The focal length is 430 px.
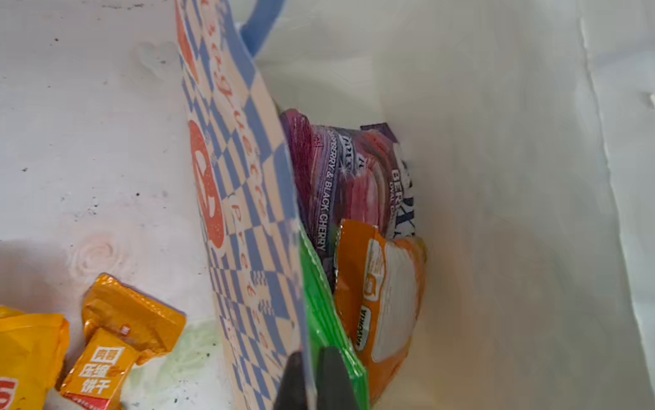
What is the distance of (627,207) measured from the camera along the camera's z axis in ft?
0.51

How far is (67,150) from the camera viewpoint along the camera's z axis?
0.32m

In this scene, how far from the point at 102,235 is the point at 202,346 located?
0.11 m

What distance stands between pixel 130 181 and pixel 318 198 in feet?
0.55

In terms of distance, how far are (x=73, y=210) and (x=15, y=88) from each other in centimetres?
9.9

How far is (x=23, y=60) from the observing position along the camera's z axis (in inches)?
12.33

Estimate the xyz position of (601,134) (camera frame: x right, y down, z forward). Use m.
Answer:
(0.100, -0.025, 0.157)

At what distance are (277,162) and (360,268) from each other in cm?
15.2

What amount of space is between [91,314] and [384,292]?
0.678ft

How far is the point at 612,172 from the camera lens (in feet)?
0.52

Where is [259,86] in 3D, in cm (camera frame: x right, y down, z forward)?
(-1.3, -2.1, 7.7)

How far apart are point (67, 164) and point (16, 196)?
0.123ft

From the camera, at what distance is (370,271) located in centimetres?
22.5

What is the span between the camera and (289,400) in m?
0.08

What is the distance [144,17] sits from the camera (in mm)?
347

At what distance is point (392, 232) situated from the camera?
291 millimetres

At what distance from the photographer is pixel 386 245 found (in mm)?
234

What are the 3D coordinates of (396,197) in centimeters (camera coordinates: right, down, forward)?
(4.6, -0.7, 29.6)
